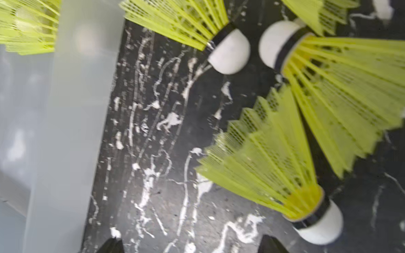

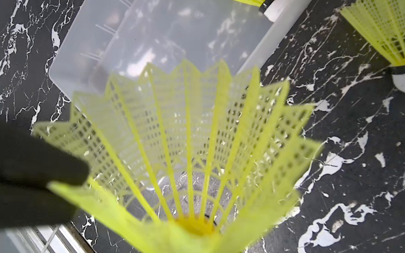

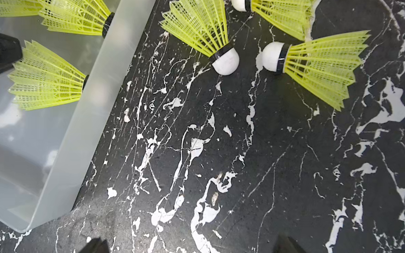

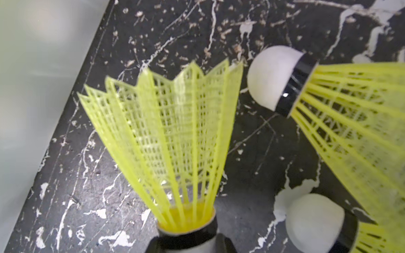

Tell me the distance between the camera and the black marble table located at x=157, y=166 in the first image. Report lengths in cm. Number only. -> 18.5
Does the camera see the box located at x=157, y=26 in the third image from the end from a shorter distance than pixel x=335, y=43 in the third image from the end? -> no
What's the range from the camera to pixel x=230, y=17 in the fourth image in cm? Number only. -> 11.3
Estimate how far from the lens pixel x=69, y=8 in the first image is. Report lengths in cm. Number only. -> 14.2
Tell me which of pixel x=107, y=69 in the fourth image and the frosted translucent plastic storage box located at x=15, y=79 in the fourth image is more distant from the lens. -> pixel x=107, y=69 in the fourth image
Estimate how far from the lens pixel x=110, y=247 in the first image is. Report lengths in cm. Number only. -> 8.4
